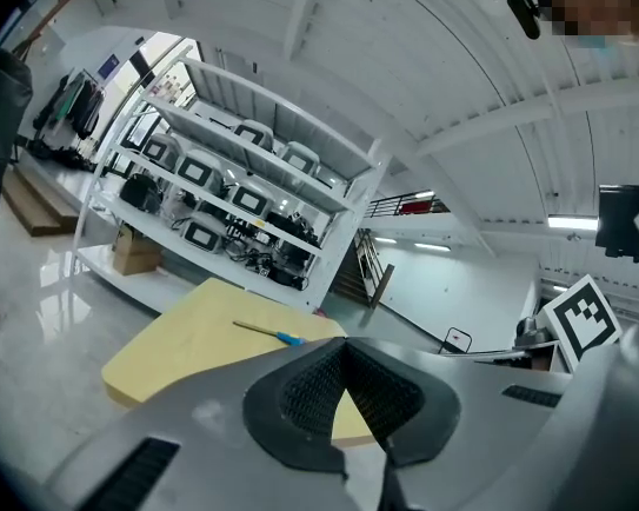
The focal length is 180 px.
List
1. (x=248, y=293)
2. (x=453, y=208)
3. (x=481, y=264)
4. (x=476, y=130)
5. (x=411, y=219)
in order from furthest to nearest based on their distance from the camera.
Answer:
(x=411, y=219) > (x=481, y=264) > (x=453, y=208) > (x=476, y=130) > (x=248, y=293)

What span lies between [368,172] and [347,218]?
1.540 feet

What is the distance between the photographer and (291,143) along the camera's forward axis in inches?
47.98

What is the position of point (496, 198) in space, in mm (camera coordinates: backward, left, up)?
(-1844, -2629, 869)

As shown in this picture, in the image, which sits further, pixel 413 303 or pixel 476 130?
pixel 413 303

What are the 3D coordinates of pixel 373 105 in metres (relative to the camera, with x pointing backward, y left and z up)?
(-1.687, -0.605, 1.820)

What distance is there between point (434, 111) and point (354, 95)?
930 millimetres

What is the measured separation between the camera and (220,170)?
1.155 metres

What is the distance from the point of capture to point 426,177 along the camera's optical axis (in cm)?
210.6

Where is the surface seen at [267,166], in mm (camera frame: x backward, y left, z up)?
(-1353, 435, 722)

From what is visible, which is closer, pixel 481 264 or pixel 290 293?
pixel 290 293

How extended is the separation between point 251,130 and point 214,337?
140.0cm

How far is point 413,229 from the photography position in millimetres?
4388

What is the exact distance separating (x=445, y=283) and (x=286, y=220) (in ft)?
14.908

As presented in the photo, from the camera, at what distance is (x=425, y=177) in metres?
2.119

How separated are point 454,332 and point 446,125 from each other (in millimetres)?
3485

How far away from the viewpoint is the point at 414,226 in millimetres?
4343

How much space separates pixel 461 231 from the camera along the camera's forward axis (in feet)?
10.208

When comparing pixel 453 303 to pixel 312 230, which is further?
pixel 453 303

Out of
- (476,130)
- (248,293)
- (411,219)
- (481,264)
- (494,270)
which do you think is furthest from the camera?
(411,219)

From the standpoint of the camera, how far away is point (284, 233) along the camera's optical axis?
119.0 centimetres

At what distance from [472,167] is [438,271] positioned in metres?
3.390

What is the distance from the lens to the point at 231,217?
12.009 feet
